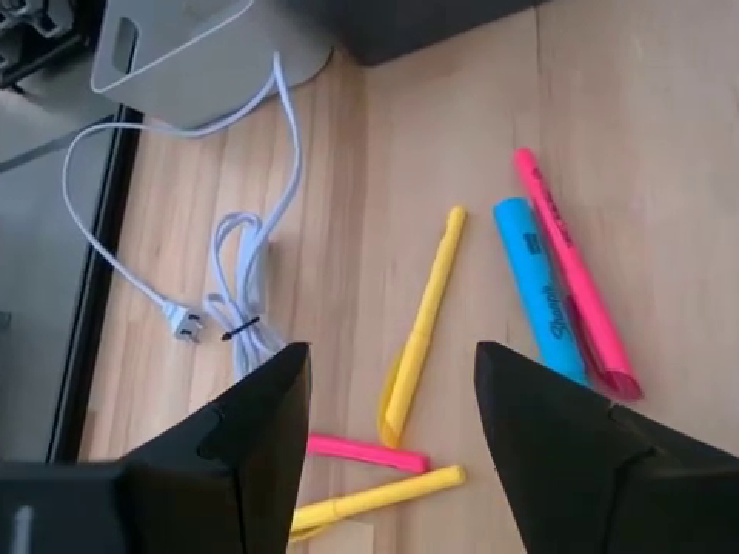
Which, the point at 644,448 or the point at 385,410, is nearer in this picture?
the point at 644,448

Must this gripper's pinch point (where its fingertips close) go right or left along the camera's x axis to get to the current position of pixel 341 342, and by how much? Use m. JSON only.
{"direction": "left", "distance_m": 0.024}

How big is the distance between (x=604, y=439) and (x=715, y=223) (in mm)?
203

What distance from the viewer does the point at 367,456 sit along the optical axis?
10.60 inches

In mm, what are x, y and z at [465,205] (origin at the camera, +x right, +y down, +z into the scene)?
(54, -41, 288)

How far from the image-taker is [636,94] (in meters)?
0.255

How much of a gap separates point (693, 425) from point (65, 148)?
2.908 meters

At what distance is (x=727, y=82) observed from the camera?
235 mm

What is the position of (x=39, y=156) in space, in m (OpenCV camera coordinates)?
(-1.792, -0.655, 2.619)

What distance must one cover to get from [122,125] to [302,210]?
0.229 metres

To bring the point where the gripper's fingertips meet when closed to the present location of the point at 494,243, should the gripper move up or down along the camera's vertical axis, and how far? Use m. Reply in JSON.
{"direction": "up", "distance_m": 0.038}

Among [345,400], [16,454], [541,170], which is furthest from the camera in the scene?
[16,454]

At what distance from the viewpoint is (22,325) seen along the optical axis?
2.229 m

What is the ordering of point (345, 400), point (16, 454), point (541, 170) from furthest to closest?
1. point (16, 454)
2. point (345, 400)
3. point (541, 170)

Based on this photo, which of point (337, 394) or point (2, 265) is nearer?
point (337, 394)

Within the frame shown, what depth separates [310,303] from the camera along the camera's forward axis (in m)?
0.327

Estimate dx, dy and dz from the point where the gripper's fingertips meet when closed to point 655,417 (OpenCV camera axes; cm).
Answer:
(11.6, 4.0, 10.5)

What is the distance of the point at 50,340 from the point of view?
208.1 centimetres

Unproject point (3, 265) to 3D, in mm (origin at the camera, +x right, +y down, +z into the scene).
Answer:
(-1903, -61, 2500)

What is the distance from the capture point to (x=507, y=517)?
23.3 centimetres

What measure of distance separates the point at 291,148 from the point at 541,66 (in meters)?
0.181

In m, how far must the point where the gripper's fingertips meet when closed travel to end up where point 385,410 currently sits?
0.171

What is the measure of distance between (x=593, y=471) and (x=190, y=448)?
2.04 inches

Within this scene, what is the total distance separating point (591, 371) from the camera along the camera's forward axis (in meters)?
0.227

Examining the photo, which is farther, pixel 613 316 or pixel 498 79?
pixel 498 79

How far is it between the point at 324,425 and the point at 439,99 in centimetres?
21.4

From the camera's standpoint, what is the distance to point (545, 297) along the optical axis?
234mm
